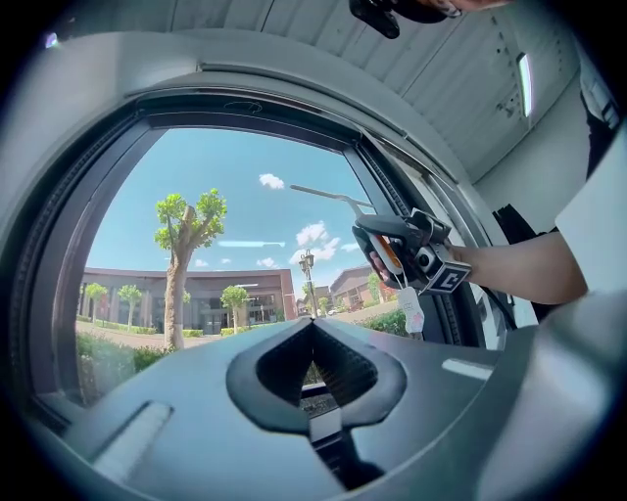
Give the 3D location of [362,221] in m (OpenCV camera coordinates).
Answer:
(0.074, -0.039, 0.212)

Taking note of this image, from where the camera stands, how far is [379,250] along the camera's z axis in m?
0.204

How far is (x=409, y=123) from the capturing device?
100.6 centimetres

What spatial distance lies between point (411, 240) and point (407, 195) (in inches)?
9.27

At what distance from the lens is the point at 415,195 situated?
35.6 cm

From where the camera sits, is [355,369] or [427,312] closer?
[355,369]

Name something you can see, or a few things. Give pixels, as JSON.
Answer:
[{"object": "squeegee", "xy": [339, 198]}]

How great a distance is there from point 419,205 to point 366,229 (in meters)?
0.253

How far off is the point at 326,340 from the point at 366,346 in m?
0.028

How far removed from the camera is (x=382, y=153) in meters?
0.432

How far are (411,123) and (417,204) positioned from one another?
1435 mm

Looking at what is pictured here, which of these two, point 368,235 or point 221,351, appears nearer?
point 221,351

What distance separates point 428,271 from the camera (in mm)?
170

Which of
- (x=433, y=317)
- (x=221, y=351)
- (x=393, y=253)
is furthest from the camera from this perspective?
(x=433, y=317)

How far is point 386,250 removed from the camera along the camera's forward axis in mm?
201

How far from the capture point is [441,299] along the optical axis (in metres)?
0.252

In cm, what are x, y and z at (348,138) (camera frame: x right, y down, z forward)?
(13.1, -40.6, 46.8)

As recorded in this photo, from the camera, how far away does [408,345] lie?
0.058 metres
